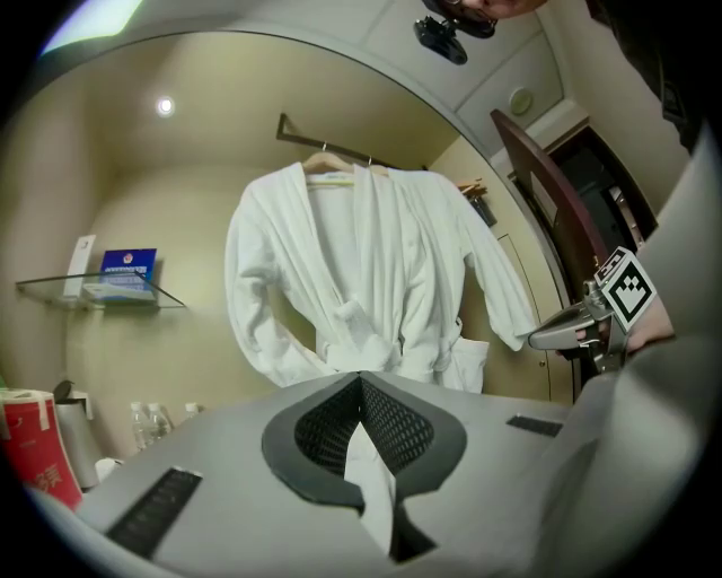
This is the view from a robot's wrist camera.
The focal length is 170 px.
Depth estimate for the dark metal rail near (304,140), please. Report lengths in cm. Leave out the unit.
45.0
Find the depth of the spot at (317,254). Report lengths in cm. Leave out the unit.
30.7
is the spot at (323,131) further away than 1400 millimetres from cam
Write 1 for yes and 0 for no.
0
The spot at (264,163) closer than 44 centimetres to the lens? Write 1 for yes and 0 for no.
0
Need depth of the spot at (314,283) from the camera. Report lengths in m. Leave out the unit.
0.295
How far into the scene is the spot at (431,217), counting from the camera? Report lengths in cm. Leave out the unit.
45.9
